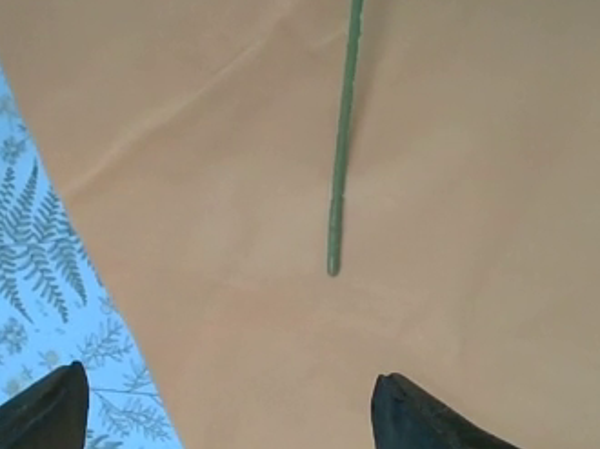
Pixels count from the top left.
**Question:** How far is the point at 410,435 located from the stem @ 346,95? (in cm) Just the number.
**Answer:** 25.0

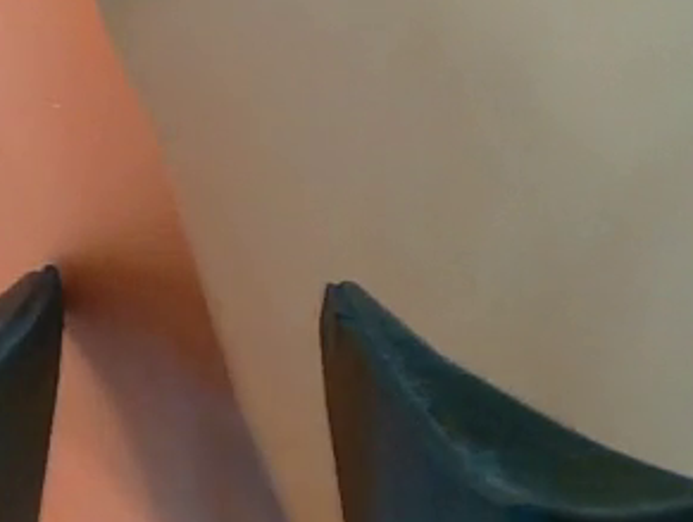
**Question:** How far is the point at 196,96 located from the point at 648,454? (in cm) Just the number.
**Answer:** 11.0

